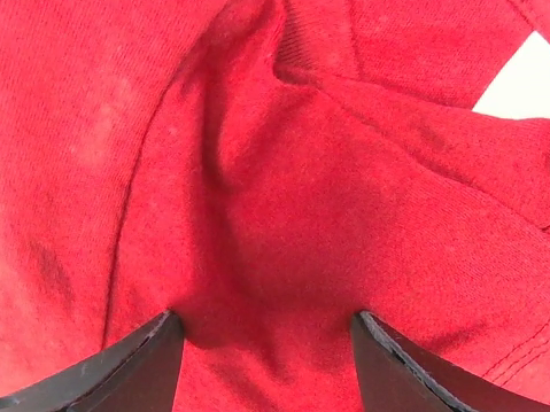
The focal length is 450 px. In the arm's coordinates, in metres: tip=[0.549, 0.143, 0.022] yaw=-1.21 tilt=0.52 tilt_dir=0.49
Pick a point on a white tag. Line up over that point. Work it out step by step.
White tag: at (539, 85)
Spot straight below the gripper: (264, 319)
Error right in the picture ≈ 0.076 m
Error up in the picture ≈ 0.072 m
Picture right, in the arm's axes = (cos(yaw), sin(yaw)) = (cos(-1.21), sin(-1.21)) = (0.353, -0.936)
Picture up, in the arm's axes = (-sin(yaw), cos(yaw)) = (0.936, 0.353)
Move = error right × picture right + error up × picture up = 0.076 × (0.353, -0.936) + 0.072 × (0.936, 0.353) = (0.094, -0.046) m
New position = tip + move = (0.549, 0.143) + (0.094, -0.046) = (0.643, 0.097) m
Length of the move = √(0.094² + (-0.046)²) = 0.105 m
Lined up before the move (within 0.02 m)? 0.105 ≥ 0.02, so no
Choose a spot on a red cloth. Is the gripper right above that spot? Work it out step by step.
Red cloth: at (261, 160)
Spot straight below the gripper: (264, 319)
Error right in the picture ≈ -0.001 m
Error up in the picture ≈ 0.052 m
Picture right, in the arm's axes = (cos(yaw), sin(yaw)) = (cos(-1.21), sin(-1.21)) = (0.353, -0.936)
Picture up, in the arm's axes = (-sin(yaw), cos(yaw)) = (0.936, 0.353)
Move = error right × picture right + error up × picture up = -0.001 × (0.353, -0.936) + 0.052 × (0.936, 0.353) = (0.048, 0.019) m
New position = tip + move = (0.549, 0.143) + (0.048, 0.019) = (0.597, 0.162) m
Length of the move = √(0.048² + 0.019²) = 0.052 m
Lined up (within 0.02 m)? 0.052 ≥ 0.02, so no
